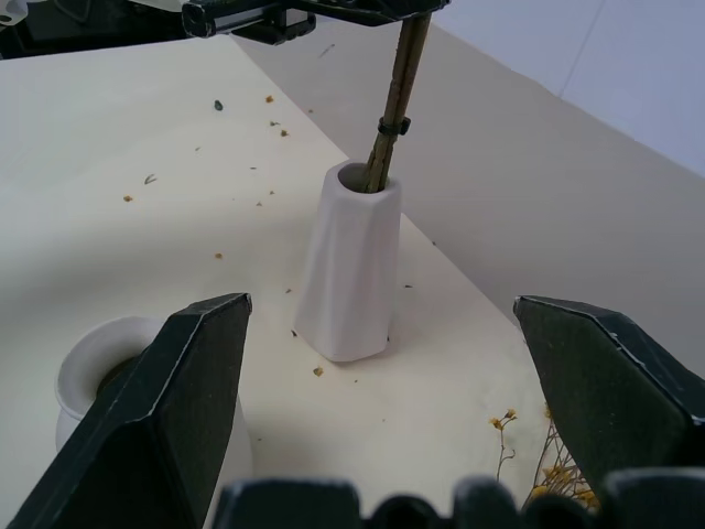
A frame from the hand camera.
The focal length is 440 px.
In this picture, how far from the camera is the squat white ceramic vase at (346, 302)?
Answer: approximately 28.5 centimeters
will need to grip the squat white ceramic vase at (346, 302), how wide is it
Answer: approximately 5.9 centimeters
